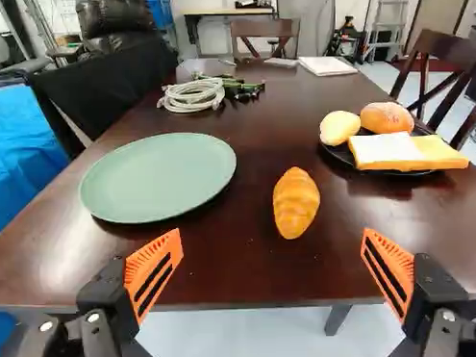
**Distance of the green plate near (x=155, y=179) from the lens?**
40.0 centimetres

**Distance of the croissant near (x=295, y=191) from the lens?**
31.7 centimetres

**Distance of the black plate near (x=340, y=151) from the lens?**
46.1 centimetres

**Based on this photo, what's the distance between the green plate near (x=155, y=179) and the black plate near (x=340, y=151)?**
35.2 centimetres

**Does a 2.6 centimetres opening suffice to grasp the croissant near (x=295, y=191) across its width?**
nope

